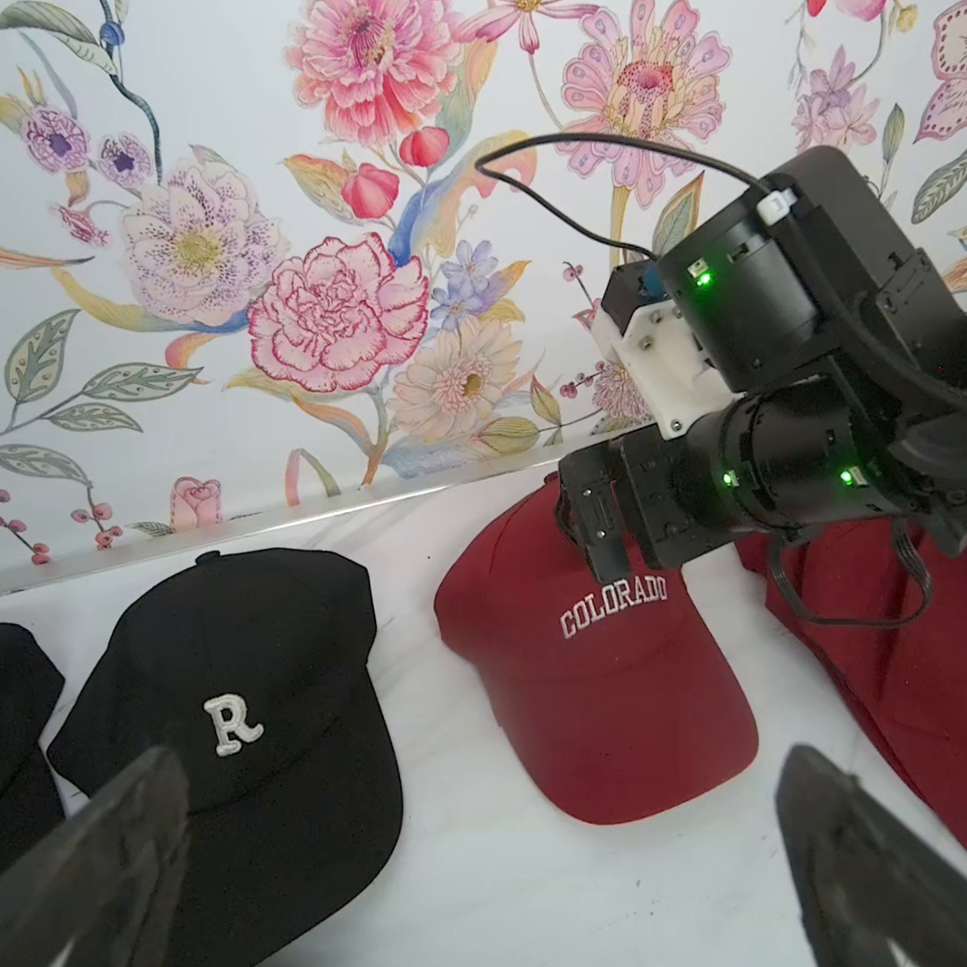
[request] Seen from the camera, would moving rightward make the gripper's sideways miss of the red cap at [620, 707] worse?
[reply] no
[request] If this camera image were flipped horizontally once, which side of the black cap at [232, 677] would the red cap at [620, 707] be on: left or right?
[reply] left
